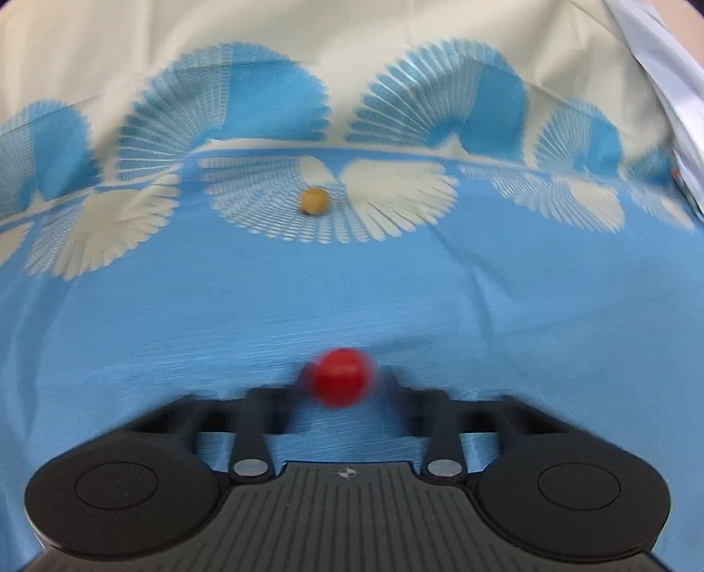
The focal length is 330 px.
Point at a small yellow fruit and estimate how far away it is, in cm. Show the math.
Position in the image: (313, 199)
Edge pixels: (299, 199), (329, 203)
Span in pixels = √((329 - 299)² + (203 - 199)²) = 30 px
True span ≈ 2.7 cm
Depth = focal length × true span / span in pixels = 330 × 2.7 / 30 = 29.7 cm
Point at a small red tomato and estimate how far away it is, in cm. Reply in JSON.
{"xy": [341, 380], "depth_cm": 12.7}
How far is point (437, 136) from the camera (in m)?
0.342
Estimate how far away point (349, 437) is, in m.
0.138
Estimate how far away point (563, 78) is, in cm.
33.8
